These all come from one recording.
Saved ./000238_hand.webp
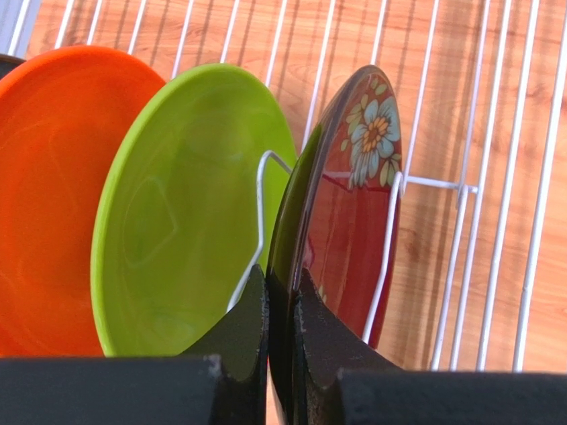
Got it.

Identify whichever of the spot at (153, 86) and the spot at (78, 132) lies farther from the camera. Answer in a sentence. The spot at (153, 86) is further away.
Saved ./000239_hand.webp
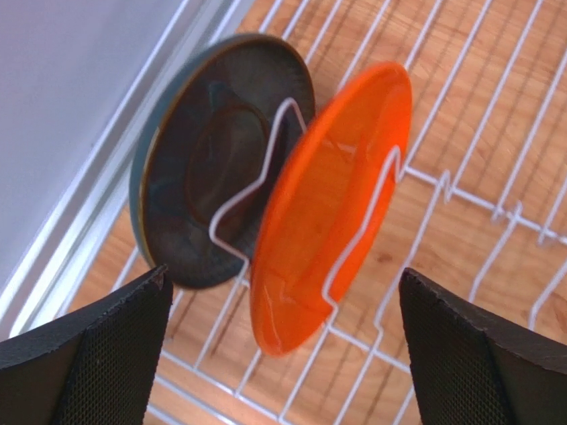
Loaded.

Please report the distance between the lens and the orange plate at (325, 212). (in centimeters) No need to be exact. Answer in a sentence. I'd say 21 centimetres.
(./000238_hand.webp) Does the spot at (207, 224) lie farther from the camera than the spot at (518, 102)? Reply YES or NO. NO
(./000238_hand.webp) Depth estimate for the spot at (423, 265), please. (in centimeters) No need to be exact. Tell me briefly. Roughly 26 centimetres.
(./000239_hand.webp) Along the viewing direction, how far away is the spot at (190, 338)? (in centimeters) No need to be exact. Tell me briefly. About 29 centimetres from the camera.
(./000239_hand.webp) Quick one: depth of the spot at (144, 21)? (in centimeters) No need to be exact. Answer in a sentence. I'd say 34 centimetres.
